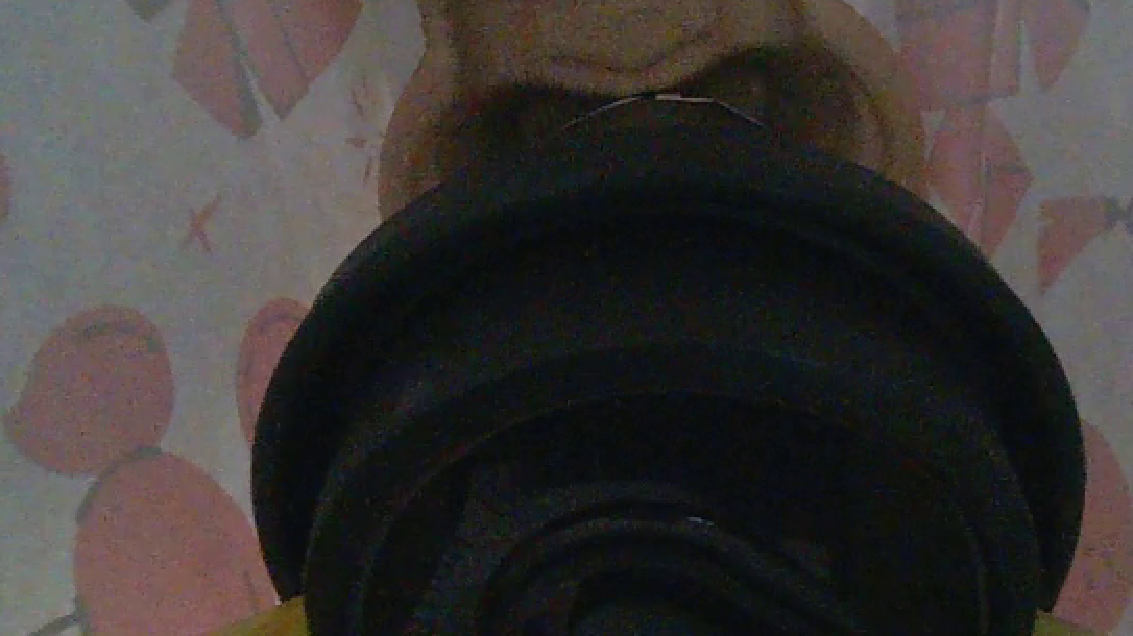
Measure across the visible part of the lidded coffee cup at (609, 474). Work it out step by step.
Real size ≈ 8.4 cm
Opposite edges: (253, 474), (1083, 474)
Apparent size = 1083 - 253 = 830 px
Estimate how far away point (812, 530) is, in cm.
7.1
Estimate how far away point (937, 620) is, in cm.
7.4
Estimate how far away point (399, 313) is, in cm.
7.5
